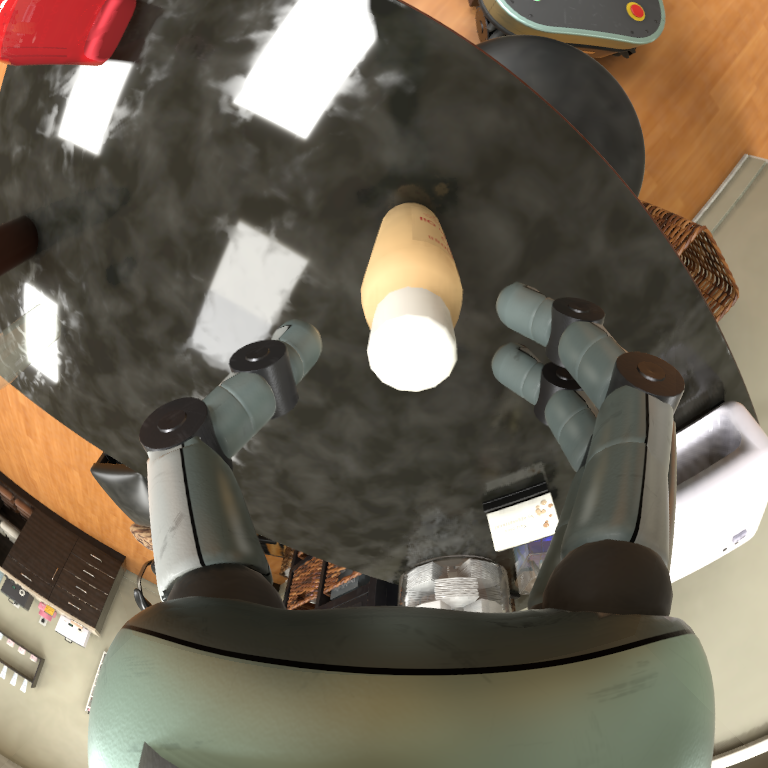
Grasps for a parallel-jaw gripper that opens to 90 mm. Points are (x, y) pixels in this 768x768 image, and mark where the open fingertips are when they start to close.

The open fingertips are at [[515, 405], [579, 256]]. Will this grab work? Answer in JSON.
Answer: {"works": false, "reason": "misses"}

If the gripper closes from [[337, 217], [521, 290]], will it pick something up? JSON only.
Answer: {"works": false, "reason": "slips"}

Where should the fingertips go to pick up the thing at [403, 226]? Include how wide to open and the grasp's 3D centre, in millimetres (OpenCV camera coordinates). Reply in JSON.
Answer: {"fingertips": [[344, 306], [479, 305]], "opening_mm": 52, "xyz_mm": [11, -30, 138]}

